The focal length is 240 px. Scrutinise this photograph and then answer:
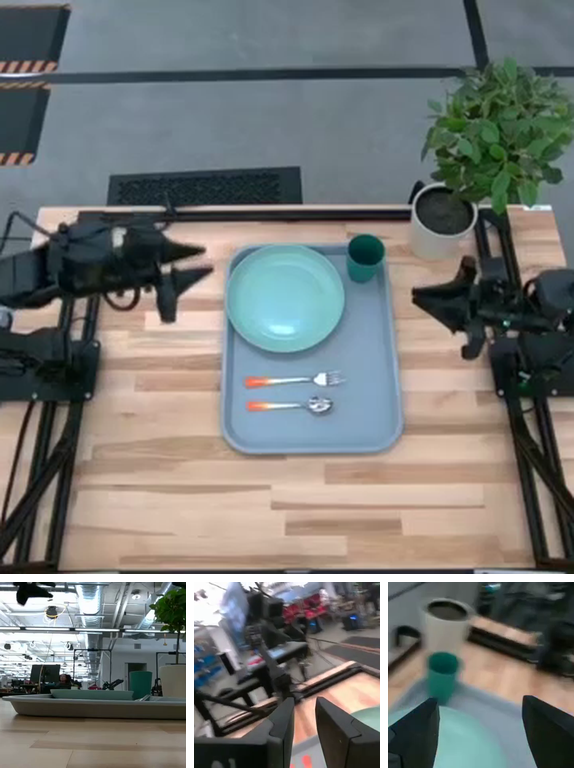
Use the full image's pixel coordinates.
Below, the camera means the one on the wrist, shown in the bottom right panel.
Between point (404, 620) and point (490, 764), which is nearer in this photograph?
point (490, 764)

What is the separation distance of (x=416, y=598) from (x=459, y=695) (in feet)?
8.850

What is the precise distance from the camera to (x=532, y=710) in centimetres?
9.5

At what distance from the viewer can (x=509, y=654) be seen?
753mm

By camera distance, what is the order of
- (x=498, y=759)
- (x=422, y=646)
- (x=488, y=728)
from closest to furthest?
(x=498, y=759) → (x=488, y=728) → (x=422, y=646)

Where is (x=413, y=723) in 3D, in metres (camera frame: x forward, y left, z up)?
(0.076, 0.022, -0.016)

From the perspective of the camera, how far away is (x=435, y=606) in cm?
61.1

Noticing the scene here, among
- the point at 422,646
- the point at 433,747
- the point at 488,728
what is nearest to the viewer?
the point at 433,747

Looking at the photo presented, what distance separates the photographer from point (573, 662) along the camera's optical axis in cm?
75.7

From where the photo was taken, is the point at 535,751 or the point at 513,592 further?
the point at 513,592

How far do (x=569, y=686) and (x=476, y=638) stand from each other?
1.020ft

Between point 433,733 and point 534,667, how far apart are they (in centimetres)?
66.8

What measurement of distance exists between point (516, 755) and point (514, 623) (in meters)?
2.210

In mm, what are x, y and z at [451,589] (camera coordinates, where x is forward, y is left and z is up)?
(3399, 438, 1259)

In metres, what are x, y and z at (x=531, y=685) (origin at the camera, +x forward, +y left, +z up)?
(0.663, -0.134, -0.028)

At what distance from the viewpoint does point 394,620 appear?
7.941 feet

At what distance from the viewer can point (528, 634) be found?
34.82 inches

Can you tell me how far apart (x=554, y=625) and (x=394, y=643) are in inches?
18.13

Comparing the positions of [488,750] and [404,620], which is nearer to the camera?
[488,750]

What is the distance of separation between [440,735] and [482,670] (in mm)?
257

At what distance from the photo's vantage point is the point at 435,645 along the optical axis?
602mm

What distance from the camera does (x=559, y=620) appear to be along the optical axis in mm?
657

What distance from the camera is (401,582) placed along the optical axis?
322.3 centimetres
